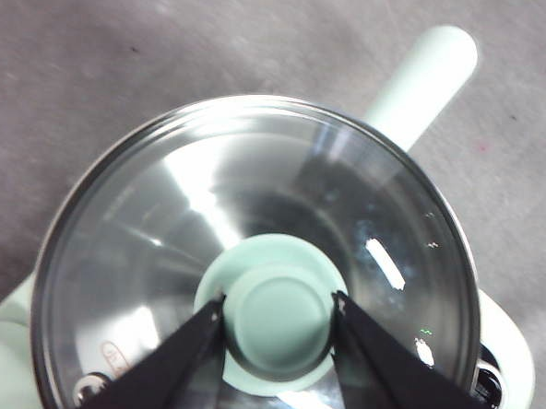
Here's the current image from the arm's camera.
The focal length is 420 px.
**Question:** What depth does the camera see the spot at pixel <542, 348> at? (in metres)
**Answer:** about 0.303 m

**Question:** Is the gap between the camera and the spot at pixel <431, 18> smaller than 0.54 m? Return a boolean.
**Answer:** true

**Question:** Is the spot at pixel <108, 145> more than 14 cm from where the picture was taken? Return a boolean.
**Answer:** true

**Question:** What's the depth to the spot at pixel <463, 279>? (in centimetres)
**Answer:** about 15.6 cm

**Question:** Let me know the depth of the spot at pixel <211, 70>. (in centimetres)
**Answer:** about 31.3 cm

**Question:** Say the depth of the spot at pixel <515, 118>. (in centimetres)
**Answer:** about 32.8 cm

